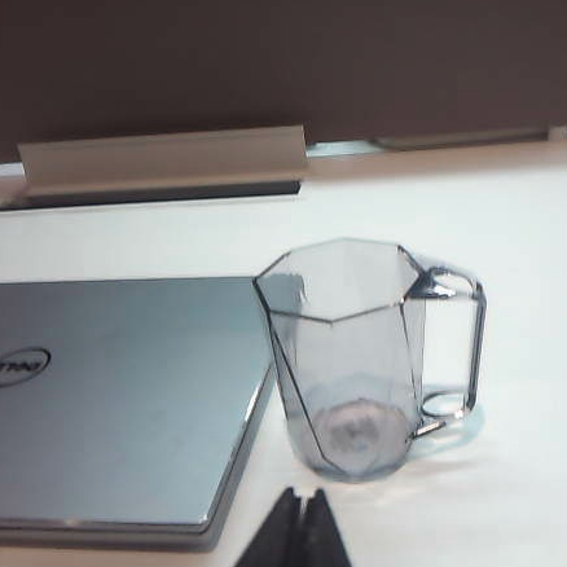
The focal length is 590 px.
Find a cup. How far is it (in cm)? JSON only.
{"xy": [347, 359], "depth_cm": 26.1}
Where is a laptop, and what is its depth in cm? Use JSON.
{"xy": [96, 398], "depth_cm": 34.4}
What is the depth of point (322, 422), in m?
0.280
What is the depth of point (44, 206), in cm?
70.5
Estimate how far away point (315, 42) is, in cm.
69.9
